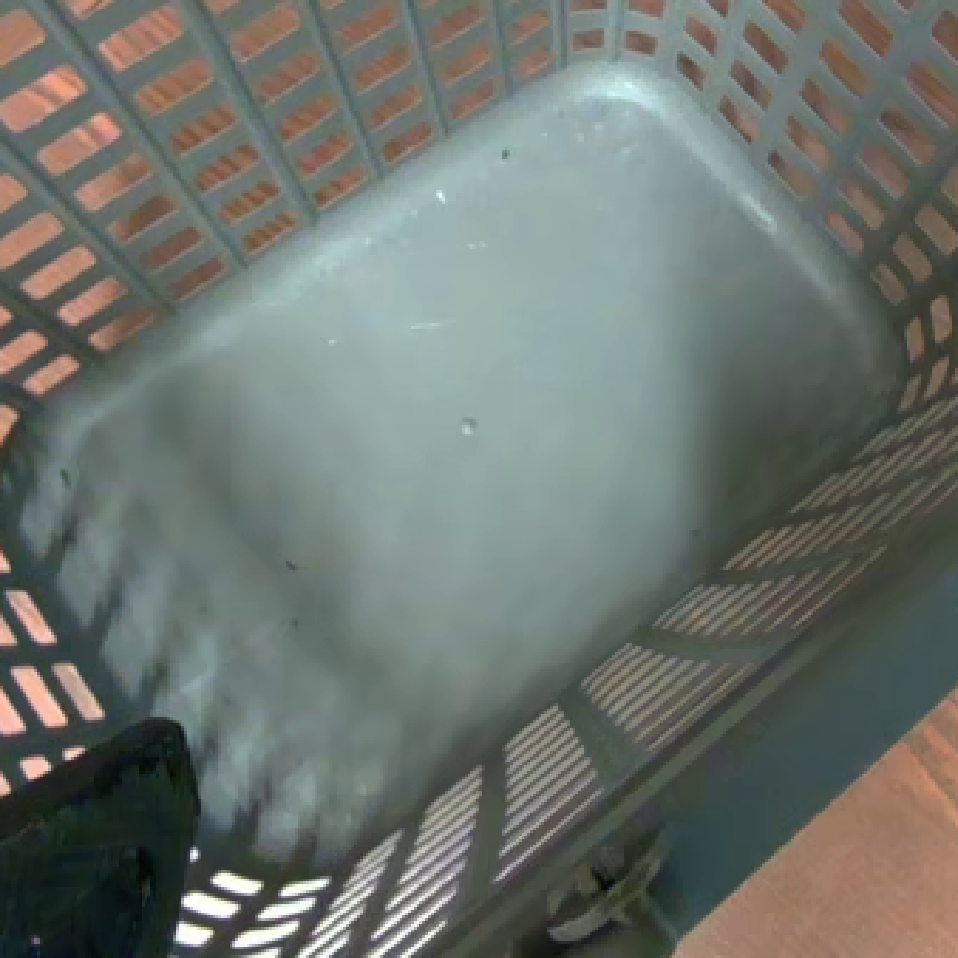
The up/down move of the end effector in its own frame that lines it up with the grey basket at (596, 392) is 3.3 in down.
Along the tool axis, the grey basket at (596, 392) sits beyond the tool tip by 12.0 in.
